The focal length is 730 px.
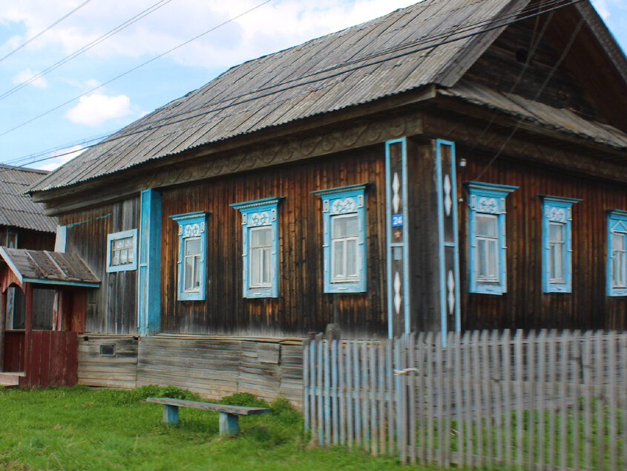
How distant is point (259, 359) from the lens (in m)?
11.4

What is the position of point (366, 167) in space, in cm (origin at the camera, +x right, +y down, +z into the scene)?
(77, -99, 1071)

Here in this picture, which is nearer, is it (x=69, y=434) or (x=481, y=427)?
(x=481, y=427)

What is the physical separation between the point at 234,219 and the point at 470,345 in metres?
6.60

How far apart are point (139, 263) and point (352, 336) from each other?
18.3ft

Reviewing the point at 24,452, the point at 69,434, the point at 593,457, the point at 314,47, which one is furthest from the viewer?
the point at 314,47

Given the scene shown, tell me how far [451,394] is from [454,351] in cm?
41

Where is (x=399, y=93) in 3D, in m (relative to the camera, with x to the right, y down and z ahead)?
(1.12, -1.84, 9.61)

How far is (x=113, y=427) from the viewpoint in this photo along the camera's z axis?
31.8 ft

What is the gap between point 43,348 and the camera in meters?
14.3

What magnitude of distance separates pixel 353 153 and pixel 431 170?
1.40 m

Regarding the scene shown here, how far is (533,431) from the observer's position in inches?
243

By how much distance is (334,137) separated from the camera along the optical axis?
35.9 ft

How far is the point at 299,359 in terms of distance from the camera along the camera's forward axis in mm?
10766

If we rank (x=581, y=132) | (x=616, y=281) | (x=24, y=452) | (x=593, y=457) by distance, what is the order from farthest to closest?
(x=616, y=281) > (x=581, y=132) > (x=24, y=452) > (x=593, y=457)

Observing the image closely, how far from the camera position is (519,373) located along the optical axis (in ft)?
21.1

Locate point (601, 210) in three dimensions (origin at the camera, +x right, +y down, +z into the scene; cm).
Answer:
(505, -44, 1317)

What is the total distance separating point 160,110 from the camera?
60.6ft

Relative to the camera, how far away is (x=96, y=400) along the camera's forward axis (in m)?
12.3

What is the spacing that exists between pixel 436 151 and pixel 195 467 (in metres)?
5.28

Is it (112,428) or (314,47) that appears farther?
(314,47)

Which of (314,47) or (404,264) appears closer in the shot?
(404,264)

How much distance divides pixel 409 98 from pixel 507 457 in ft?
16.2
